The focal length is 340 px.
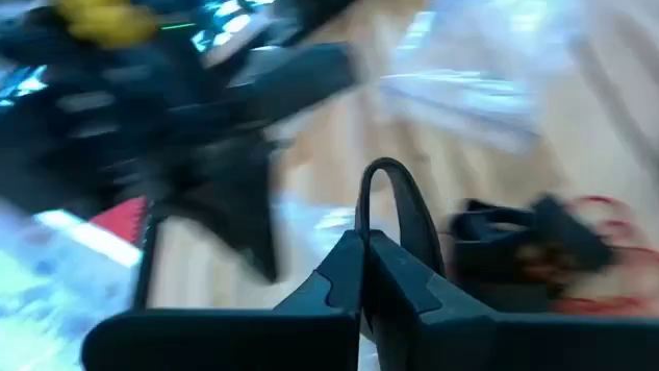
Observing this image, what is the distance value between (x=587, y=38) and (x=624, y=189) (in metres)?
0.13

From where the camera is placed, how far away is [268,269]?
7.28 inches

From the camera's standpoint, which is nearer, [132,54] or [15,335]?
[132,54]

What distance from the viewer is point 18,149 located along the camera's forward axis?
0.347 ft

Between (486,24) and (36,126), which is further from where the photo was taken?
(486,24)

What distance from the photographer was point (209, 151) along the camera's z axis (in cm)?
15.7

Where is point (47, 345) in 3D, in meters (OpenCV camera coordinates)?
(-0.920, 0.521, 1.093)

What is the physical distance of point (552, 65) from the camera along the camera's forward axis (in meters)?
0.28

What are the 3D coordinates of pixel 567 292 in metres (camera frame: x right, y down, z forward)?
(0.153, 0.069, 0.212)

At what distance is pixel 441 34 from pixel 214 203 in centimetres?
31.6

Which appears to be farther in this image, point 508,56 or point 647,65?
point 508,56

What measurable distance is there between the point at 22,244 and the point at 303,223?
1.31 meters

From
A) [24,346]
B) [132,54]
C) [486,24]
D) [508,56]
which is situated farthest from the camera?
[24,346]

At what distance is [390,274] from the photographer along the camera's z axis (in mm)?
75

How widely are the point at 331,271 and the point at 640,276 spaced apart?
0.23 meters

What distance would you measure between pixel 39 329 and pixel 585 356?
151.5 cm

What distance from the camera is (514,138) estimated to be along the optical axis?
0.899ft

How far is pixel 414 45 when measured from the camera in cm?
38.3

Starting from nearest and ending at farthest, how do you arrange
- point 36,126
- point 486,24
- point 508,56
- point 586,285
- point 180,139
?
point 36,126, point 180,139, point 586,285, point 508,56, point 486,24

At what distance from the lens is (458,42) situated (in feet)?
1.14

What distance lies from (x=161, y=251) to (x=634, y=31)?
61.6 centimetres

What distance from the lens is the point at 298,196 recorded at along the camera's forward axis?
0.40 meters

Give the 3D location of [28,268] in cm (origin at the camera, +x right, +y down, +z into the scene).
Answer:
(-103.4, 28.5, 115.5)
